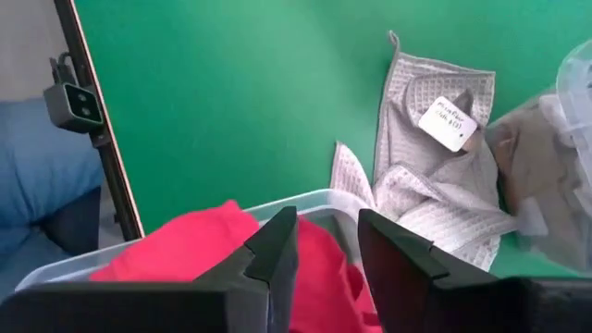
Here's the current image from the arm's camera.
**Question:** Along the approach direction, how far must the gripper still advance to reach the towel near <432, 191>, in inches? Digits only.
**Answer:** 6.2

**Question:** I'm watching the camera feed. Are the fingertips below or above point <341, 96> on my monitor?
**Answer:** below

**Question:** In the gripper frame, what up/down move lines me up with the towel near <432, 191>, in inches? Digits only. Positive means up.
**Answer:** -2.5

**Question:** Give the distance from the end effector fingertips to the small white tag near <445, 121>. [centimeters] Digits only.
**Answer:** 23.4

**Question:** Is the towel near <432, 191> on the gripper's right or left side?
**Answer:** right

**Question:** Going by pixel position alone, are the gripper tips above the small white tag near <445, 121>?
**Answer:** no

